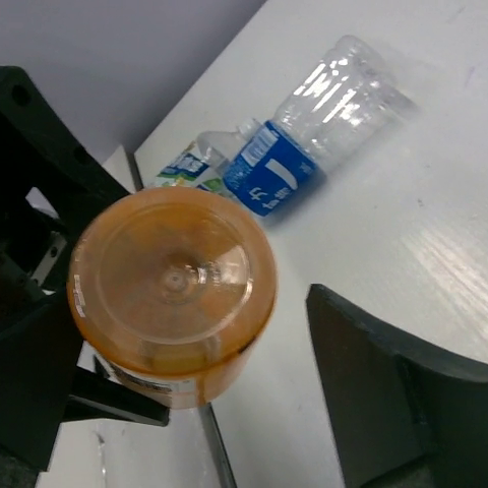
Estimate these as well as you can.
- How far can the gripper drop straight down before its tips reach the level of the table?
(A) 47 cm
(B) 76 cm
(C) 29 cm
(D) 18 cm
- D
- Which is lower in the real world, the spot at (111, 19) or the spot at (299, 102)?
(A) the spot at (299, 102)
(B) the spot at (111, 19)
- A
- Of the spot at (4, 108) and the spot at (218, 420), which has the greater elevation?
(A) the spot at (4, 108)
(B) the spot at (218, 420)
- A
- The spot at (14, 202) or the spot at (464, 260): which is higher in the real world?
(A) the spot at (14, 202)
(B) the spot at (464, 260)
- A
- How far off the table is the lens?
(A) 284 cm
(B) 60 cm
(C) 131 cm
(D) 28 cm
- D
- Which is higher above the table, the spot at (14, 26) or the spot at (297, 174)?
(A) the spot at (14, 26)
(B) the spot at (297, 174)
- A
